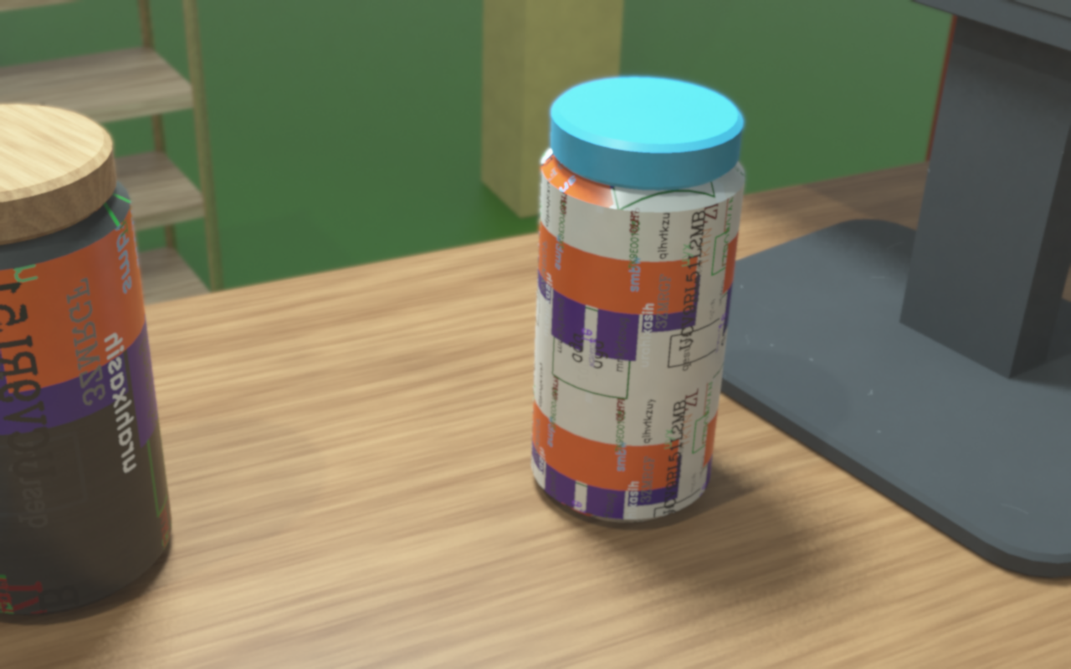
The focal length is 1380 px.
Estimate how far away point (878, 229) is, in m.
0.66
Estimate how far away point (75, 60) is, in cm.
171.9
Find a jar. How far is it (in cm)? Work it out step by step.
Location: (633, 294)
Endpoints: (625, 521), (648, 78)
Span in the image = sqrt((648 - 625)^2 + (521 - 78)^2) = 444 px
Physical span ≈ 14.8 cm
Distance = focal length * physical span / span in the image = 1380 * 14.8 / 444 = 46.0 cm
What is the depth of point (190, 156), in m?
2.95
